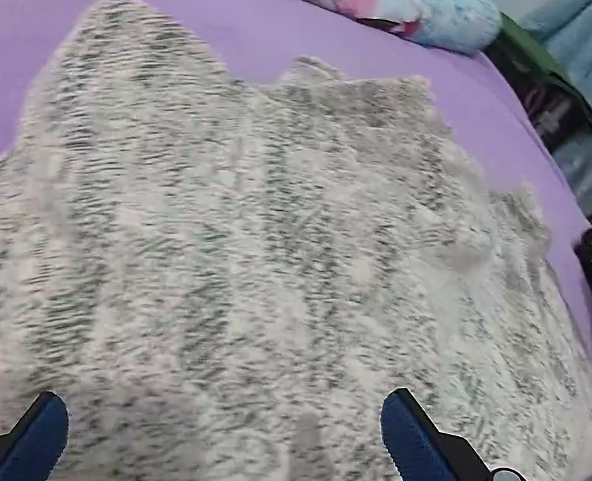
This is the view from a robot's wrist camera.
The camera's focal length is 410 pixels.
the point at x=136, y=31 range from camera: 20.1 cm.
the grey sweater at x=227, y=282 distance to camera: 17.9 cm.
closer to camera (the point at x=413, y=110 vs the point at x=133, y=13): The point at x=133, y=13.
